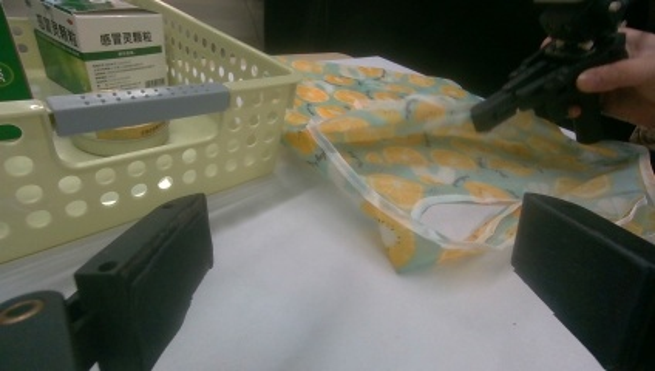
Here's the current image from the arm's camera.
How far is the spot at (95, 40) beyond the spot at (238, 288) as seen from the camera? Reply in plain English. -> by 10.0cm
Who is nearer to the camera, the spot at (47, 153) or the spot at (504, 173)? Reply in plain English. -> Going with the spot at (47, 153).
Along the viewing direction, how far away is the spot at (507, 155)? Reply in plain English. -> About 36.8cm from the camera.
